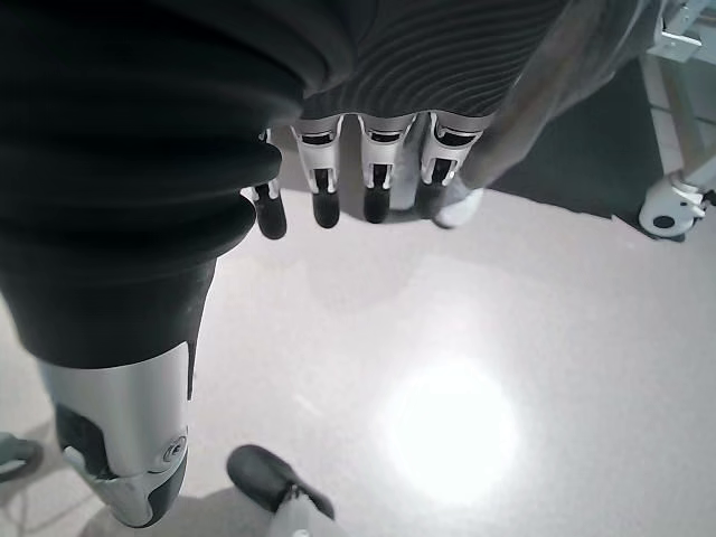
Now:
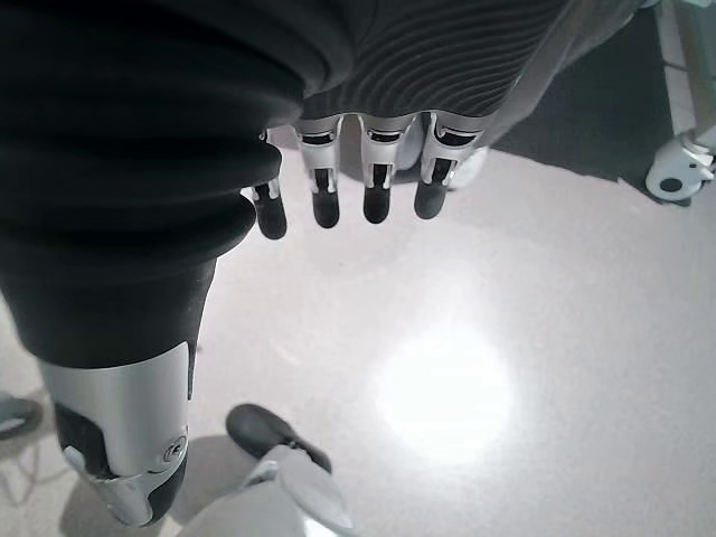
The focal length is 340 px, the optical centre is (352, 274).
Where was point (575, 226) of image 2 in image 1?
[572, 262]
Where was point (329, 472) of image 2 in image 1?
[331, 518]
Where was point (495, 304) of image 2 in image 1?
[496, 340]
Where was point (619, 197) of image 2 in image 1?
[613, 233]
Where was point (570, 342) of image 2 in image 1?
[573, 379]
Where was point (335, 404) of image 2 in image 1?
[337, 444]
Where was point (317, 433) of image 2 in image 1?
[319, 475]
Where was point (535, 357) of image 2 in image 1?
[538, 394]
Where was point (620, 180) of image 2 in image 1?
[613, 217]
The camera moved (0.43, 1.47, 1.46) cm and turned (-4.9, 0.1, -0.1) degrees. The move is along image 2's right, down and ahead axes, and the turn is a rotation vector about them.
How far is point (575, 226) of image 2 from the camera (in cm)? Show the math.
In image 1: (572, 262)
Lens distortion: small
With the camera's turn undone = (572, 262) rotated by (4.9, -0.1, 0.1) degrees = (573, 233)
Shift in y = 233 − 226 = 7 px, too small to triangulate
Estimated depth ≈ 76.3 cm
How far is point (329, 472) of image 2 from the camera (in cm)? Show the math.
In image 1: (331, 518)
Lens distortion: small
With the camera's turn undone = (331, 518) rotated by (4.9, -0.1, 0.1) degrees = (331, 476)
Shift in y = 476 − 472 = 4 px, too small to triangulate
Estimated depth ≈ 56.4 cm
